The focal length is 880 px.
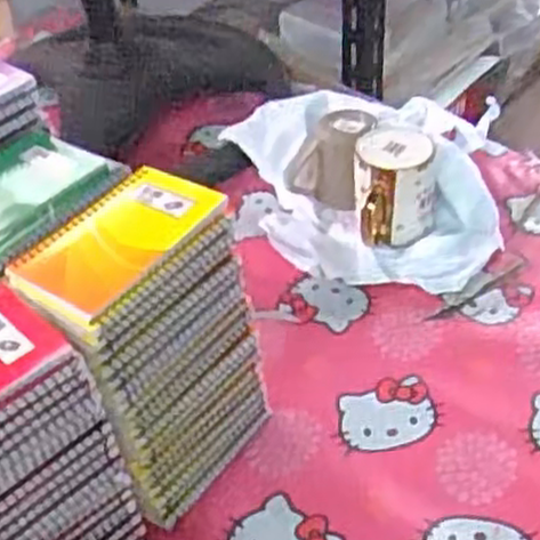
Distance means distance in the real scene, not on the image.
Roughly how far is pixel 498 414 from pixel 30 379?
0.389 metres

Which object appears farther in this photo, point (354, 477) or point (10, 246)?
point (354, 477)

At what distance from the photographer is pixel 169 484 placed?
26.30 inches

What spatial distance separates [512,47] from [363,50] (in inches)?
13.17

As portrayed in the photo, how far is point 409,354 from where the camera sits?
2.527 feet

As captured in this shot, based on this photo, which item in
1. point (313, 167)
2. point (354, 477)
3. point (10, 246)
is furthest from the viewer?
point (313, 167)

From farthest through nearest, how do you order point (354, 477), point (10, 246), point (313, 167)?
point (313, 167) > point (354, 477) > point (10, 246)

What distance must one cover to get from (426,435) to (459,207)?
0.276 metres

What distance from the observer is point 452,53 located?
1248 millimetres

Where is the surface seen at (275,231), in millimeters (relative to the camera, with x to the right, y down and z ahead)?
(6, -38, 866)

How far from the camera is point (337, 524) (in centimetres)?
65.7

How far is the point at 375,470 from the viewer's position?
0.693 meters

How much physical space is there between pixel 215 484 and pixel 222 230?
220 millimetres

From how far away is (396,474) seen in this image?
2.252 feet

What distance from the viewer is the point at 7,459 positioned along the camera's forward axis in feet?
1.716

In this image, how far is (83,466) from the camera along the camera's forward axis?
575 mm

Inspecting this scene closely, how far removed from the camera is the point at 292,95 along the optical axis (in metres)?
1.039

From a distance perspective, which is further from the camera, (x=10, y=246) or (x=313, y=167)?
(x=313, y=167)

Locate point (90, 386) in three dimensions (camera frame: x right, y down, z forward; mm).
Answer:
(-109, 71, 544)

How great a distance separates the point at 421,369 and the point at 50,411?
346 mm

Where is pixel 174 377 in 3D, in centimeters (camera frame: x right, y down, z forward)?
(-6.7, 7.6, 62.6)

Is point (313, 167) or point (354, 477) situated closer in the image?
point (354, 477)

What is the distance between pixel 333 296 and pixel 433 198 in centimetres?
14.1
